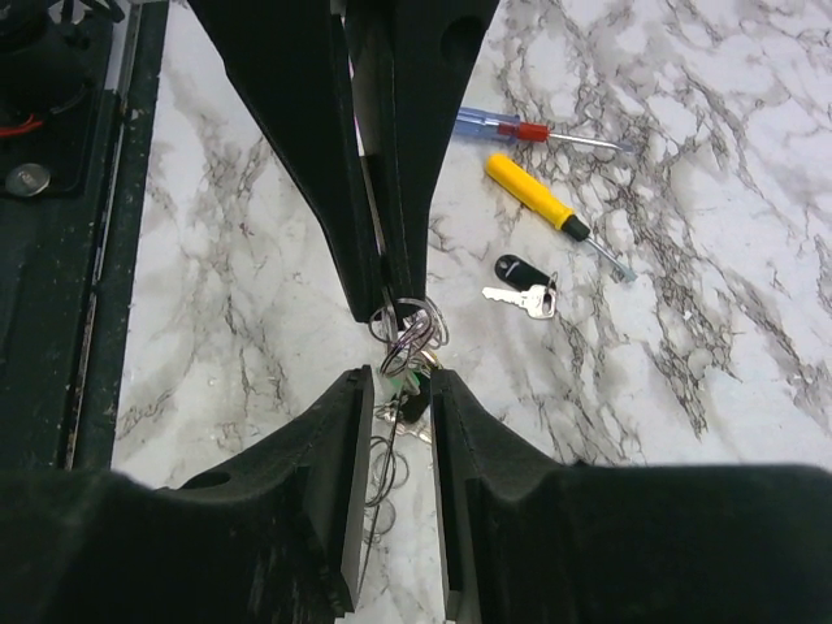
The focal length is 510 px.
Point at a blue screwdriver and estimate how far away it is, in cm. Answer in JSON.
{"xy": [477, 124], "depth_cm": 41.7}
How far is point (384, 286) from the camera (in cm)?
13.0
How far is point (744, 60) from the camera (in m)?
0.51
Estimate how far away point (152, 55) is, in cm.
44.8
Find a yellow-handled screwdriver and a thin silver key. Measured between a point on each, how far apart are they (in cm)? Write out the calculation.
Yellow-handled screwdriver: at (501, 168), depth ≈ 40.5 cm
Thin silver key: at (538, 299), depth ≈ 37.1 cm
Gap in the image plane ≈ 10.8 cm
Depth gap = 40.5 − 37.1 = 3.4 cm
Straight-line distance = √(gap in the image plane² + depth gap²) = √(10.8² + 3.4²) = 11.3 cm
